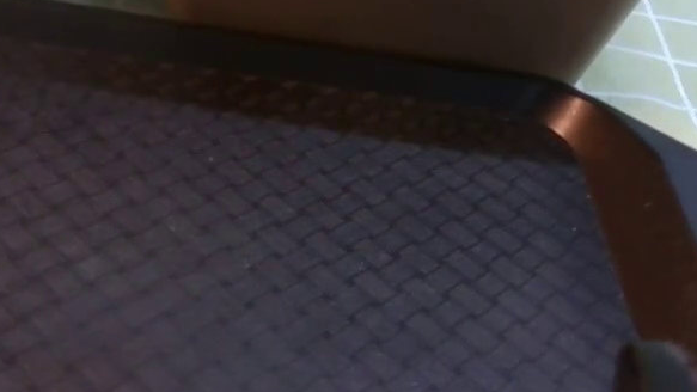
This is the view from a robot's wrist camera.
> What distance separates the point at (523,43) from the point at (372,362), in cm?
16.5 cm.
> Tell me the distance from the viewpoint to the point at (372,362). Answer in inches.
11.9 in.
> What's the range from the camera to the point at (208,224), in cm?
33.7 cm.
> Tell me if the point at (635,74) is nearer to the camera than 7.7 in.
No.
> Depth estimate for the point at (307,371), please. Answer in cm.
29.7 cm.
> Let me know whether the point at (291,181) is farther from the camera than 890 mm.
No.
